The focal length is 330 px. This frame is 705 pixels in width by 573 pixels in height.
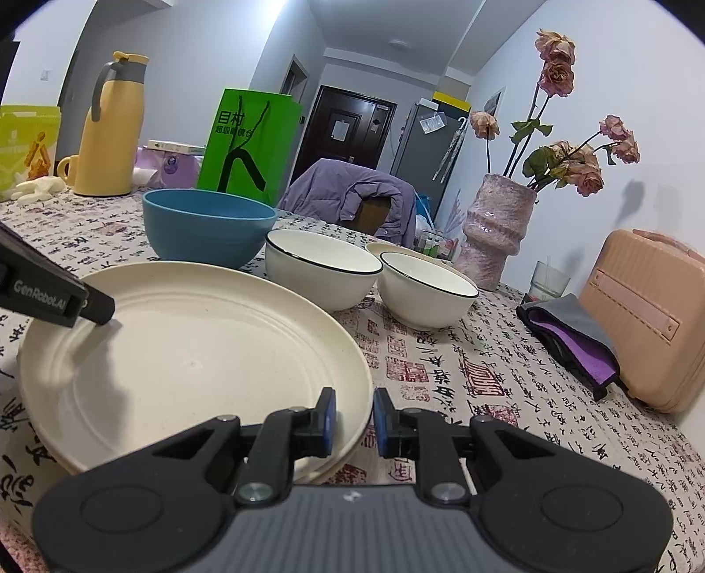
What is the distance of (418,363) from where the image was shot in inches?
11.25

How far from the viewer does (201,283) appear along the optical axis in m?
0.219

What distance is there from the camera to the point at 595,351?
0.366m

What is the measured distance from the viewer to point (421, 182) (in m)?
2.998

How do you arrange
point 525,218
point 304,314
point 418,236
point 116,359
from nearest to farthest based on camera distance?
point 116,359 → point 304,314 → point 525,218 → point 418,236

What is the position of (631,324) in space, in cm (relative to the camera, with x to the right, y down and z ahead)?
(45.4, 0.9, 39.2)

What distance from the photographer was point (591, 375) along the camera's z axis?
0.349 metres

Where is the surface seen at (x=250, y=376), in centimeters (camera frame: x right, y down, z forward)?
(-5.8, 3.3, 17.7)

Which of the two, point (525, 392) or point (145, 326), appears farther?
point (525, 392)

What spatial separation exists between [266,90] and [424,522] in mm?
3616

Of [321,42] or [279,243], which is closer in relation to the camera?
[279,243]

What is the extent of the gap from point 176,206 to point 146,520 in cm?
38.3

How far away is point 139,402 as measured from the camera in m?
0.133

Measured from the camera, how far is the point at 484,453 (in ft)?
0.241

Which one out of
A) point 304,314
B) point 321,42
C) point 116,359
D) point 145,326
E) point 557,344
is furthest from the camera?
point 321,42

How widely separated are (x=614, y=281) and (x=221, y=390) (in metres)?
0.635

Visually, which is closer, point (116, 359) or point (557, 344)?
point (116, 359)

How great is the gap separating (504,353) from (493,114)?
7.572 feet

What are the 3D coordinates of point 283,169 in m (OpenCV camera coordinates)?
(-0.167, -0.358, 0.717)

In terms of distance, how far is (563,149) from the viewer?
1.709ft

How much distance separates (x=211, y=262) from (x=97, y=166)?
19.27 inches

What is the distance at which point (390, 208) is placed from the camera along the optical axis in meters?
1.282

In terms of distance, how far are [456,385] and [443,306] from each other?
8.5 centimetres
